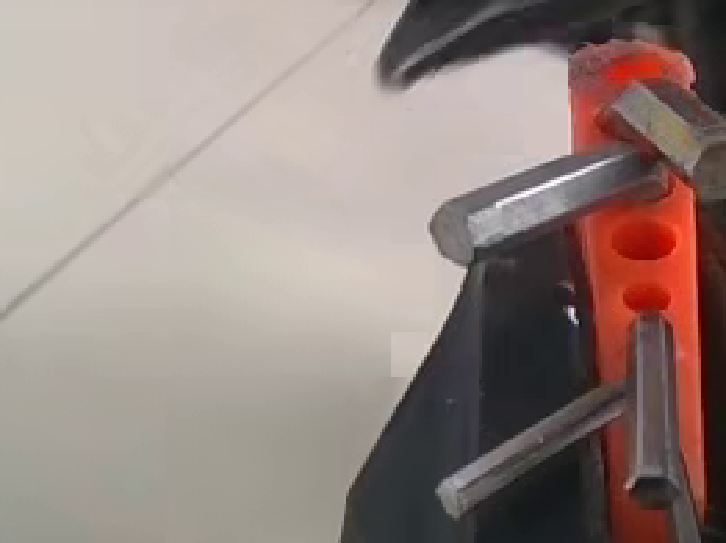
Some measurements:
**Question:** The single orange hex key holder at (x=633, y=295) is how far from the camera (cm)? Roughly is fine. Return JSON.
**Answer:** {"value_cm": 8}

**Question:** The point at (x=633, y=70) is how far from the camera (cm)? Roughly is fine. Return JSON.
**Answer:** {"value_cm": 8}

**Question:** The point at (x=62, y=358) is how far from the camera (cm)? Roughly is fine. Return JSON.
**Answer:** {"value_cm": 33}

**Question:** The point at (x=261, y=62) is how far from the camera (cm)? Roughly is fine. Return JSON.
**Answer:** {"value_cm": 53}

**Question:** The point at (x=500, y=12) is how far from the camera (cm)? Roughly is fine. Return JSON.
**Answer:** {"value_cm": 13}

